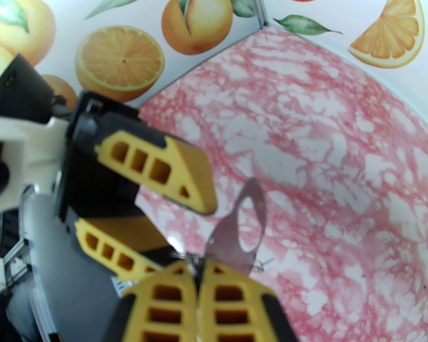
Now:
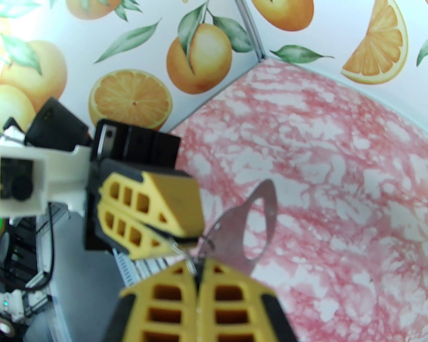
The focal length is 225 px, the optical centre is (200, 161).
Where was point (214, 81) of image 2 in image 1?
[212, 43]
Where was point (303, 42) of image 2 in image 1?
[309, 14]
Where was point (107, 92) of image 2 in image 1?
[95, 48]
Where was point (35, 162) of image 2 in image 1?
moved
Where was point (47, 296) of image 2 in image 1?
[27, 265]
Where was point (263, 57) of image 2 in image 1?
[266, 24]
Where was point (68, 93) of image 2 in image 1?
[54, 50]
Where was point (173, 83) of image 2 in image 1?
[167, 42]
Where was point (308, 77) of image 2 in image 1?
[313, 50]
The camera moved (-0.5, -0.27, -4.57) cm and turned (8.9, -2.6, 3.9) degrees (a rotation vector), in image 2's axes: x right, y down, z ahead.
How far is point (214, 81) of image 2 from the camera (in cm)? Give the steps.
Same point in image 1: (212, 43)
Lens distortion: too large to triangulate
Depth ≈ 83.4 cm
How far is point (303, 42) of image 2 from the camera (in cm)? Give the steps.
Same point in image 1: (309, 14)
Lens distortion: too large to triangulate
Depth ≈ 60.4 cm
